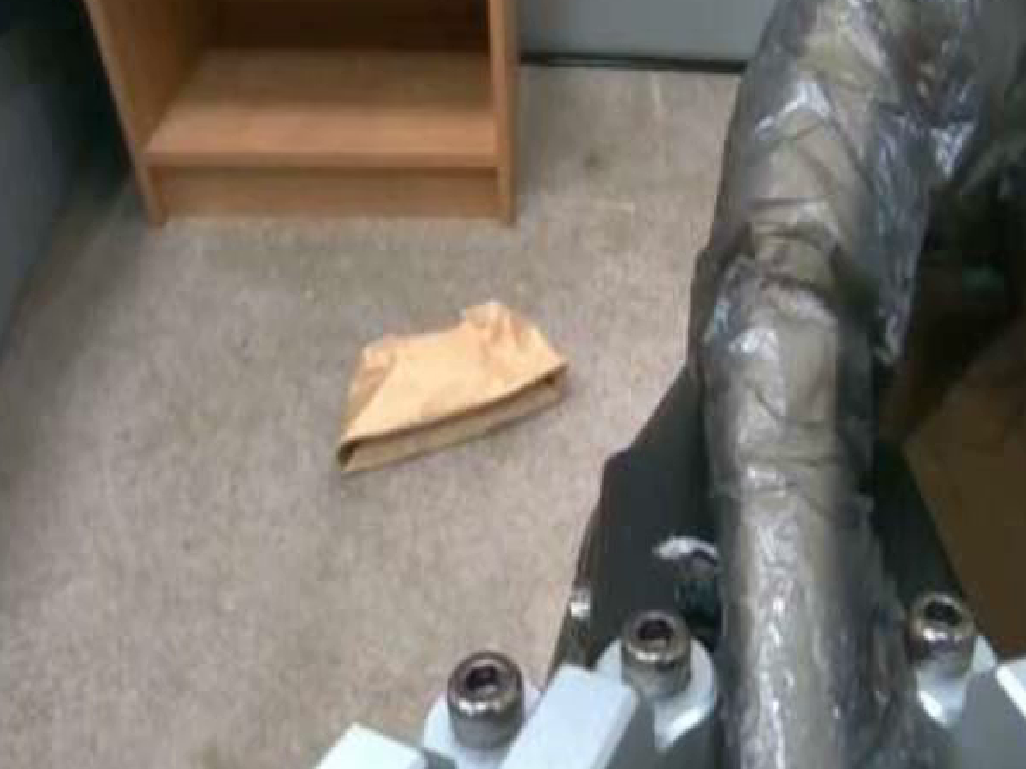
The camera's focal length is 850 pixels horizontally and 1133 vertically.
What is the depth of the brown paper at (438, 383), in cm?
69.2
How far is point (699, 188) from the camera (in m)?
0.99
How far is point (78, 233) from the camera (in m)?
0.88
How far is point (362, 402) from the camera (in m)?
0.70
